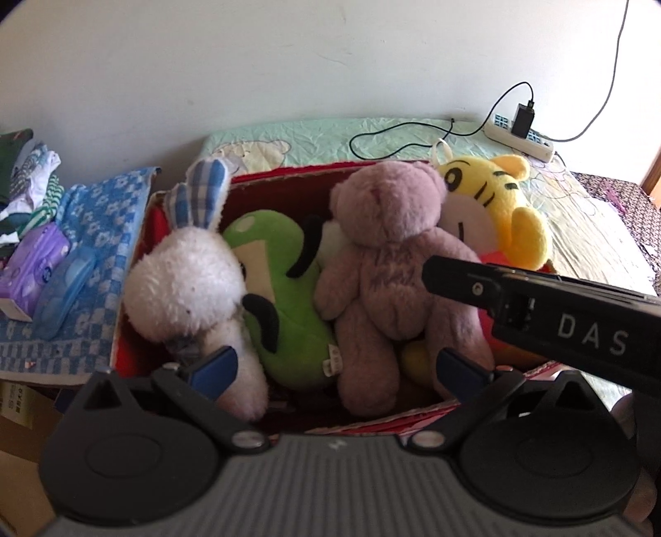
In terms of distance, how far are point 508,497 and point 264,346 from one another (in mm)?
153

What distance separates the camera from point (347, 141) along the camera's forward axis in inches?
20.07

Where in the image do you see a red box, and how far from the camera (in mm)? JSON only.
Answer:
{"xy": [289, 173], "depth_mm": 227}

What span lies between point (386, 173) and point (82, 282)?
1.365 feet

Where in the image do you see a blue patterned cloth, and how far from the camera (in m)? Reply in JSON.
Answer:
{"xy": [82, 231], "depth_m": 0.386}

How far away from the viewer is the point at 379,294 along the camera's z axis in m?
0.169

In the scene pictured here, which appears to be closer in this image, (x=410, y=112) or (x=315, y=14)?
(x=315, y=14)

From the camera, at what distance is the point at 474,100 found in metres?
0.570

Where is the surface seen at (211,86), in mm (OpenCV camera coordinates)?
(-242, -353, 463)

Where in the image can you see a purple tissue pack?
(32, 264)

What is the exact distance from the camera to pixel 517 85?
1.750ft

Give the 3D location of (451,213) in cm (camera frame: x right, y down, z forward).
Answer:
(7.7, -4.2, 20.1)

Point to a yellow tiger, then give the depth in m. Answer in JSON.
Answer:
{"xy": [496, 207], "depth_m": 0.182}

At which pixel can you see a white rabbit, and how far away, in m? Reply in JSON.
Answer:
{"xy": [186, 281], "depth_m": 0.139}

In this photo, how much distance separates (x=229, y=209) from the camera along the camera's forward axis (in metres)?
0.235

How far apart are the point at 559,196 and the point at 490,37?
362 mm

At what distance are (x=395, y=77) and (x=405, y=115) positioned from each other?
96 mm

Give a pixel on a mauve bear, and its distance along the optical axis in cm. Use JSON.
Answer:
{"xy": [388, 264], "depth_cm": 16.9}

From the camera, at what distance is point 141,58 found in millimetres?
368

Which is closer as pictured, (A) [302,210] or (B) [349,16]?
(A) [302,210]

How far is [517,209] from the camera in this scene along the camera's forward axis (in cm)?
17.1

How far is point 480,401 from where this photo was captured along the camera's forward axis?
72 millimetres

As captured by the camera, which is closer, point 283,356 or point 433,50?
point 283,356
